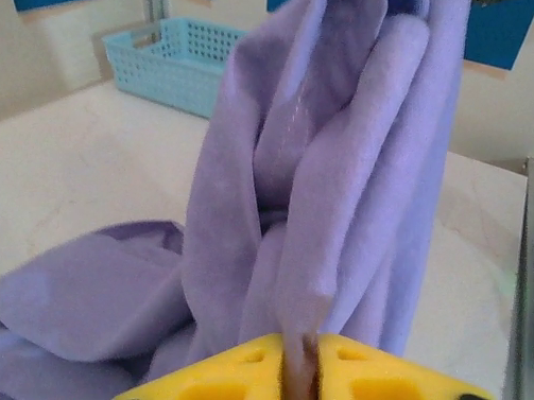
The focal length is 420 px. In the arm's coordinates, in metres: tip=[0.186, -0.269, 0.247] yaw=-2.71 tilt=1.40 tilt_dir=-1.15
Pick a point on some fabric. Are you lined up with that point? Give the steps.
Fabric: at (305, 238)
Spot straight below the gripper: (301, 355)
Error right in the image ≈ 0.000 m
Error up in the image ≈ 0.013 m
Image right, in the arm's axes = (cos(yaw), sin(yaw)) = (cos(-2.71), sin(-2.71)) = (-0.908, -0.418)
Image up, in the arm's axes = (-sin(yaw), cos(yaw)) = (0.418, -0.908)
Move = error right · image right + error up · image up = 0.000 · (-0.908, -0.418) + 0.013 · (0.418, -0.908) = (0.005, -0.012) m
New position = tip + move = (0.186, -0.269) + (0.005, -0.012) = (0.191, -0.281) m
Distance to move = √(0.005² + (-0.012)²) = 0.013 m
Lined up (within 0.02 m)? 0.013 < 0.02, so yes
